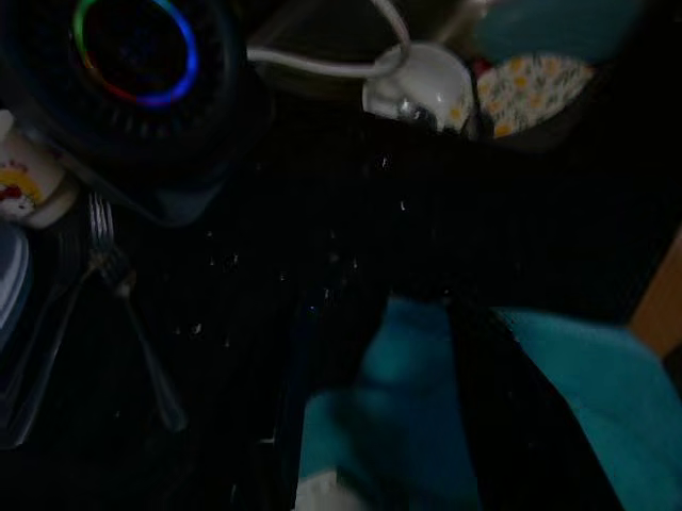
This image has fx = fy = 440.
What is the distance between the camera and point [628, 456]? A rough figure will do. 17 cm.
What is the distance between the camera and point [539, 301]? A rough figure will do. 23 cm.
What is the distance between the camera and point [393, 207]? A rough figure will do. 30 cm.
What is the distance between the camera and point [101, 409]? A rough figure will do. 29 cm.
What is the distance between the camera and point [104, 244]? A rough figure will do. 36 cm.
